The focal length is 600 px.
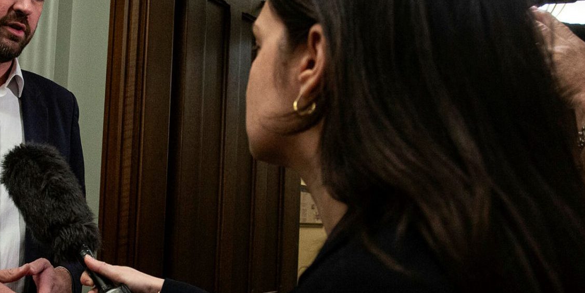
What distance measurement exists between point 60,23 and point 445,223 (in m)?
1.80

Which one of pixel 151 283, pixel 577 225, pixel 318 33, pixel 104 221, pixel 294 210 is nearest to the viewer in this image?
pixel 577 225

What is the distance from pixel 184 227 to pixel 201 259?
0.50 ft

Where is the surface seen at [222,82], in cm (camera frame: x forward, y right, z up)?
(216, -26, 24)

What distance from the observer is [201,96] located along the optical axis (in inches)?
80.4

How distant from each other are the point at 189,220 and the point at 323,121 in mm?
1341

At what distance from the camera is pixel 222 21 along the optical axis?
7.11 ft

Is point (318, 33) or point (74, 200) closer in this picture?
point (318, 33)

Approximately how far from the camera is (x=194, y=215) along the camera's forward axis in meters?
2.01

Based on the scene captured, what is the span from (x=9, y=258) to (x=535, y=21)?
1144 mm

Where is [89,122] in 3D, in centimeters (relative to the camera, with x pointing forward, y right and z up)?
(195, -68, 8)

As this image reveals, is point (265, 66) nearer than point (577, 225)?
No

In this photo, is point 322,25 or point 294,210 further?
point 294,210

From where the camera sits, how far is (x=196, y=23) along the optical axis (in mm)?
2024

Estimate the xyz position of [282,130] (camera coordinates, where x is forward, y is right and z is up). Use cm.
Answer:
(78, -1, 2)

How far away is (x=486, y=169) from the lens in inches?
23.0

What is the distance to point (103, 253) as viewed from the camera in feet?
5.92

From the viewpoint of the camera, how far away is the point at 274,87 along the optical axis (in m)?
0.77

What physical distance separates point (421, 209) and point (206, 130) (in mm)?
1570

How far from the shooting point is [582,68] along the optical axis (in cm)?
90

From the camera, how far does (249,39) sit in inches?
91.1

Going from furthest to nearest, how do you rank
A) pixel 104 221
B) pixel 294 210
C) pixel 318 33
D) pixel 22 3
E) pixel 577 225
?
1. pixel 294 210
2. pixel 104 221
3. pixel 22 3
4. pixel 318 33
5. pixel 577 225

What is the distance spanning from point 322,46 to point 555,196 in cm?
29
